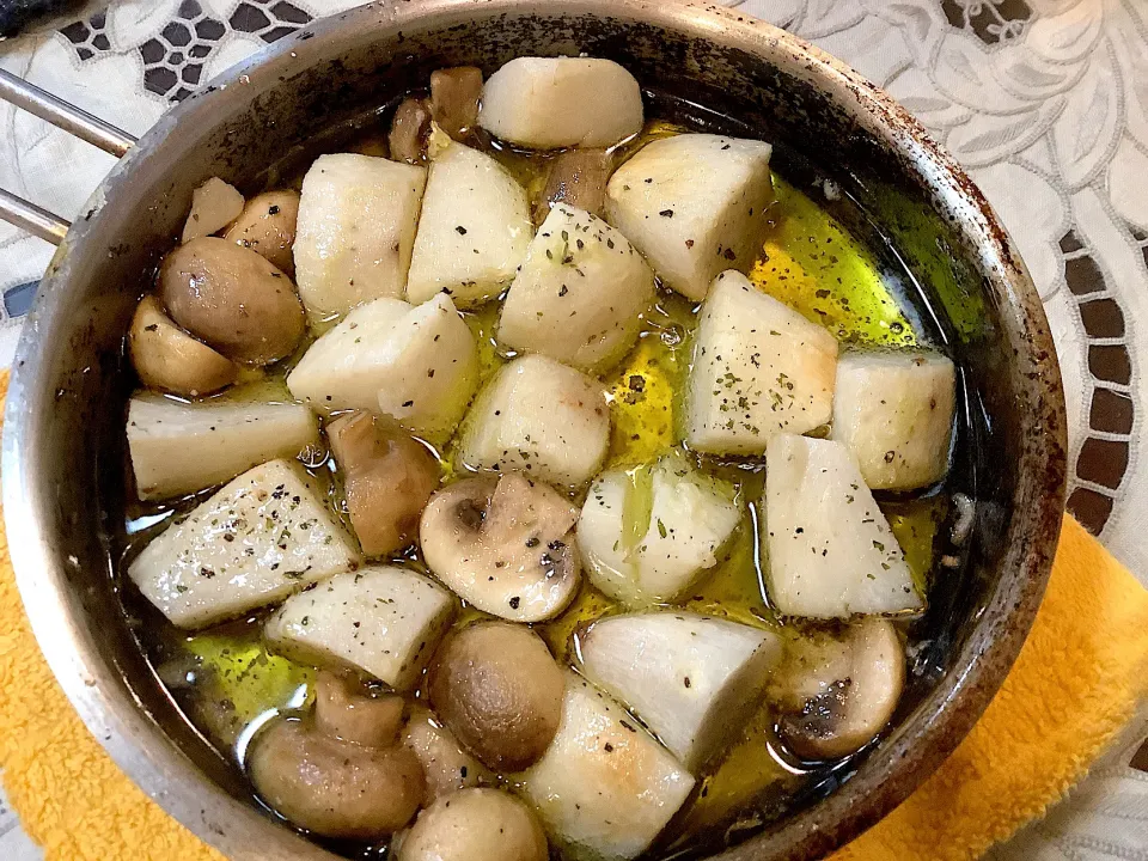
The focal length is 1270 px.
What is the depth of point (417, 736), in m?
0.261
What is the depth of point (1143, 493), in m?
0.315
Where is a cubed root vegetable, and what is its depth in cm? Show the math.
Pixel: (243, 549)
Edges: (142, 592), (329, 511)
Span in the image = √((329 − 142)² + (592 − 511)²) = 204 px
Physical span ≈ 4.3 cm
Distance = focal length × physical span ÷ span in the image = 1270 × 4.3 ÷ 204 = 26.8 cm
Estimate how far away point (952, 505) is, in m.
0.287
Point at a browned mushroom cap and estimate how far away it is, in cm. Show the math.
Pixel: (335, 782)
Edges: (248, 758), (419, 804)
Span in the image = √((419 − 248)² + (804 − 758)²) = 177 px
Physical span ≈ 3.5 cm
Distance = focal length × physical span ÷ span in the image = 1270 × 3.5 ÷ 177 = 25.1 cm
